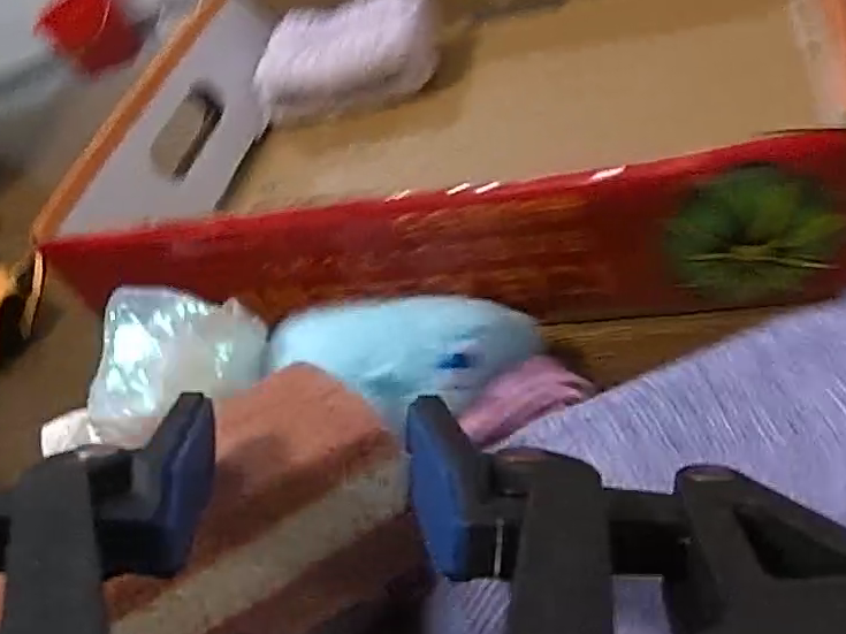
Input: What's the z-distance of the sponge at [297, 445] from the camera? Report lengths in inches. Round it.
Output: Depth: 6 in.
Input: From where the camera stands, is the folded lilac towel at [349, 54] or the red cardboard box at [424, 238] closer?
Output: The red cardboard box sits closer.
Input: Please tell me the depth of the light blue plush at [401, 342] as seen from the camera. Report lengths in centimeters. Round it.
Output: It's about 24 cm away.
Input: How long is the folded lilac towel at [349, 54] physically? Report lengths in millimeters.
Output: I make the folded lilac towel at [349, 54] about 102 mm.
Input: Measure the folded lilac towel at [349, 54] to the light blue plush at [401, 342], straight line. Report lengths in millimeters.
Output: Around 223 mm.
